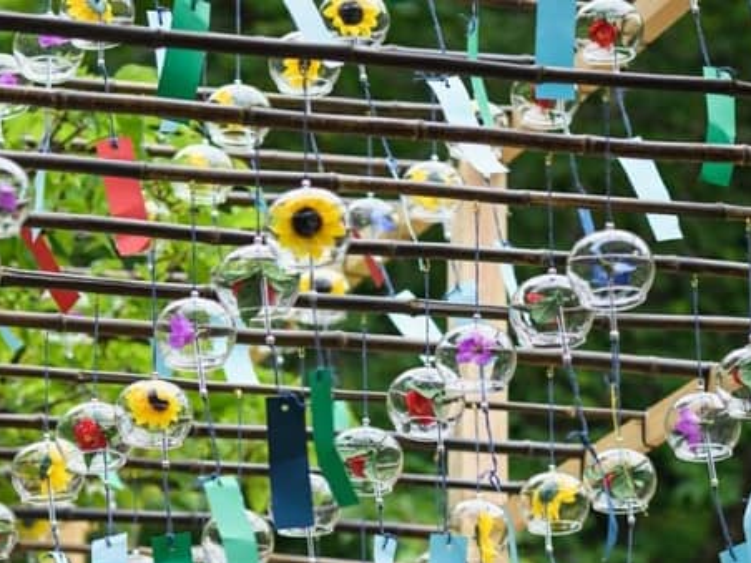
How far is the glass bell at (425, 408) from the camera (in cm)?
799.2
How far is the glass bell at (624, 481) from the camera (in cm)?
828.9
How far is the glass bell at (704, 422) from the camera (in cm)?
806.2
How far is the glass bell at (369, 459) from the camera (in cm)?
852.3
